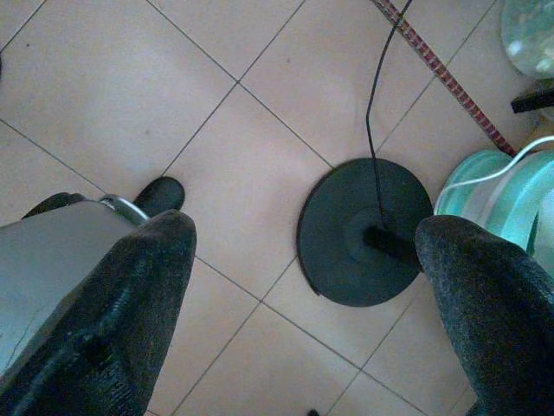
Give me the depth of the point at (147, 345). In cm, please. About 6.8 cm
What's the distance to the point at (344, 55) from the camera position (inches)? About 25.6 in
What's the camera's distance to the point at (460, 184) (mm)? About 706 mm
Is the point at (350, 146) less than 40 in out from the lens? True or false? True
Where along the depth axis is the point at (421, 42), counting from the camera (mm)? About 689 mm
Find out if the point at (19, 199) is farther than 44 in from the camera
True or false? False
